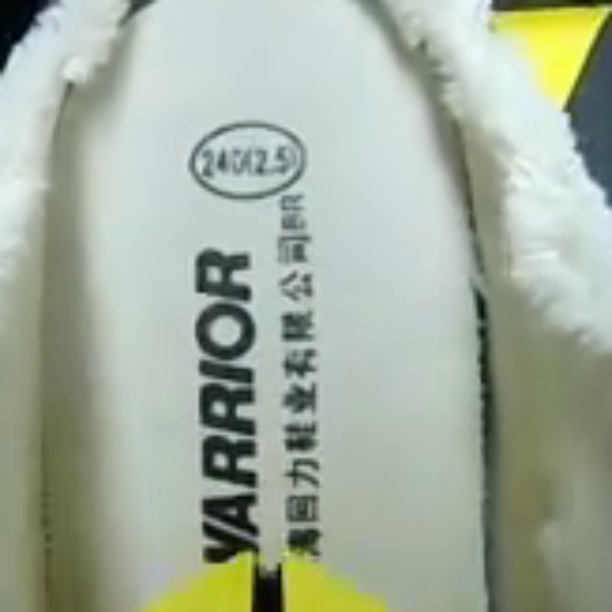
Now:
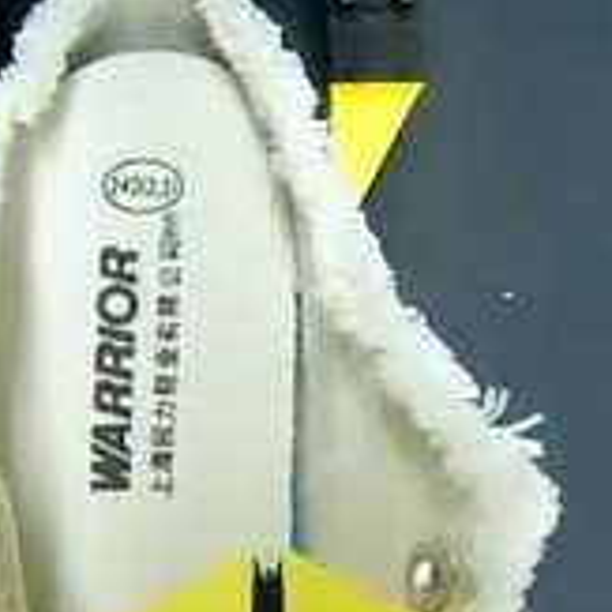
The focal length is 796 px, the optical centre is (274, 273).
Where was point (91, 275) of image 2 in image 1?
[186, 293]
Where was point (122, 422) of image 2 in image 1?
[243, 491]
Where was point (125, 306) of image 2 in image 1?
[237, 331]
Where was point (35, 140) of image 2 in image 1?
[91, 107]
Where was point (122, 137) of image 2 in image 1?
[212, 95]
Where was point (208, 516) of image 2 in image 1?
hidden
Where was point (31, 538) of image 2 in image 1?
out of view
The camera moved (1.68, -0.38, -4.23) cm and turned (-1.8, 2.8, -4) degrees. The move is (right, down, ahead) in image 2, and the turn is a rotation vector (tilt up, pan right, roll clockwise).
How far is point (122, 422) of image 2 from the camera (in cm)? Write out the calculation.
In image 1: (243, 491)
Lens distortion: small
Without the rotation = (243, 491) rotated by (1.8, -2.8, 4) degrees = (190, 461)
Parallax in x = 190 - 122 = 68 px
Pixels from centre = 190 - 274 = -84 px
Depth = (focal length × move right - pixels from centre × move ahead) / parallax = (796 × 1.68 - (-84) × (-4.23)) / 68 = (1337.28 - 355.32) / 68 = 981.96 / 68 = 14.4 cm
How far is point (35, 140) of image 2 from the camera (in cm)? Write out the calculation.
In image 1: (91, 107)
Lens distortion: too large to triangulate
Estimated depth ≈ 15.8 cm
